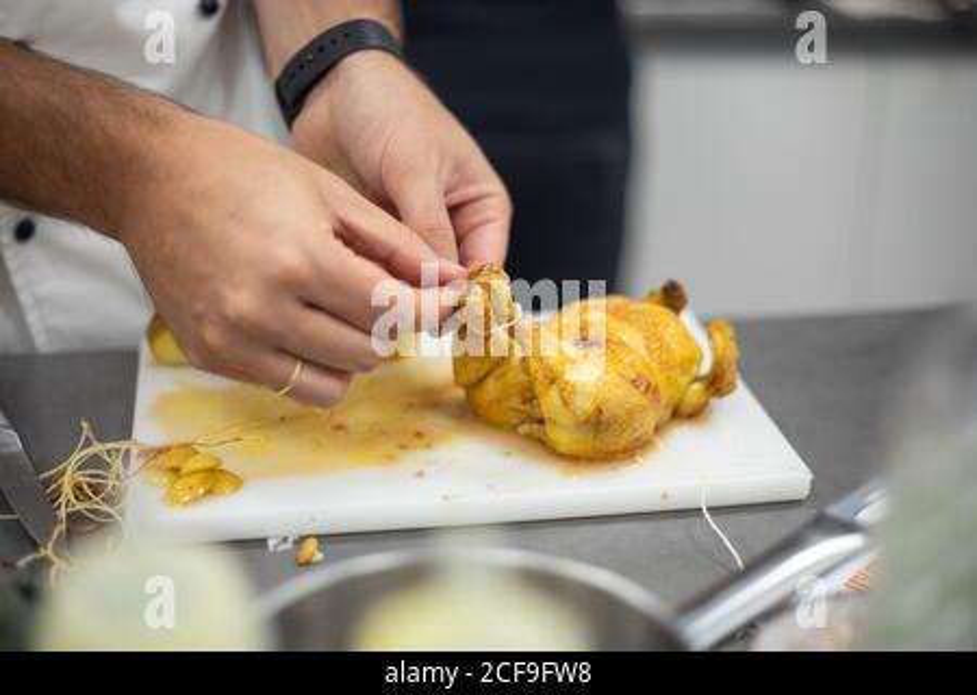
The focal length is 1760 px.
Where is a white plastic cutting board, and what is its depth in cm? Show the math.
Location: (461, 474)
Opposite edges: (135, 481), (806, 468)
Apparent size = sqrt((806 - 135)^2 + (481 - 468)^2) = 671 px
Physical size: about 34.6 cm
Distance = focal length * physical size / apparent size = 1760 * 34.6 / 671 = 90.8 cm
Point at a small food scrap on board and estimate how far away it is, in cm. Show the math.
Location: (189, 476)
Opposite edges: (142, 470), (242, 483)
Apparent size = sqrt((242 - 142)^2 + (483 - 470)^2) = 101 px
Physical size: about 5.2 cm
Distance = focal length * physical size / apparent size = 1760 * 5.2 / 101 = 90.6 cm
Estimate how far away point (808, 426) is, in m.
0.988
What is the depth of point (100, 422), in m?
0.982
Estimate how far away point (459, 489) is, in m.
0.904
